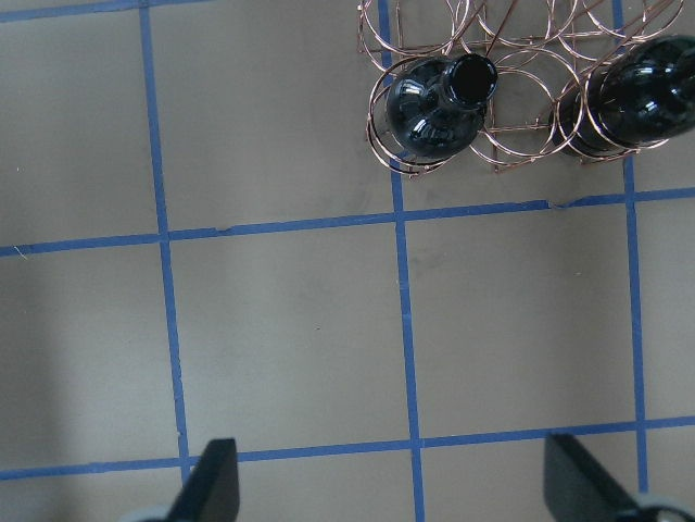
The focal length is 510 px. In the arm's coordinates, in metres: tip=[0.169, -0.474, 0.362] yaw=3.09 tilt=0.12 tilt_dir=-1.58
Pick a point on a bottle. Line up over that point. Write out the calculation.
Bottle: pixel (430, 84)
Going straight down, the gripper lands at: (365, 320)
Gap right in the image ≈ 0.044 m
Gap up in the image ≈ 0.175 m
Image right, in the arm's axes = (cos(yaw), sin(yaw)) = (cos(3.09), sin(3.09)) = (-0.999, 0.052)
Image up, in the arm's axes = (-sin(yaw), cos(yaw)) = (-0.052, -0.999)
Move = gap right × image right + gap up × image up = 0.044 × (-0.999, 0.052) + 0.175 × (-0.052, -0.999) = (-0.053, -0.173) m
Goal = tip + move = (0.169, -0.474) + (-0.053, -0.173) = (0.116, -0.647) m
Length of the move = √((-0.053)² + (-0.173)²) = 0.181 m
Lined up to begin with (within 0.02 m)? 0.181 ≥ 0.02, so no
